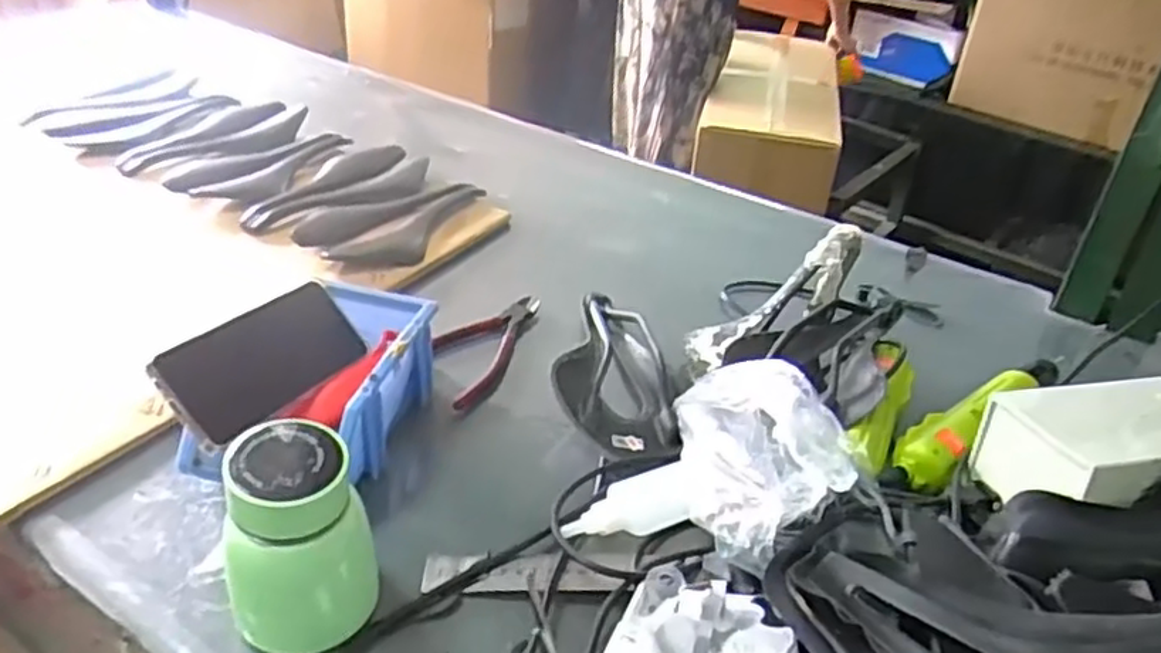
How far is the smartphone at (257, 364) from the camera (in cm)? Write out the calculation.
Opposite edges: (173, 409), (341, 310)
Actual size across the line of sight ≈ 13.6 cm
Size in the image = √((341 - 173)² + (409 - 310)²) = 195 px
Focal length ≈ 850 px
Depth = focal length · actual size / size in the image = 850 · 13.6 / 195 = 59.3 cm
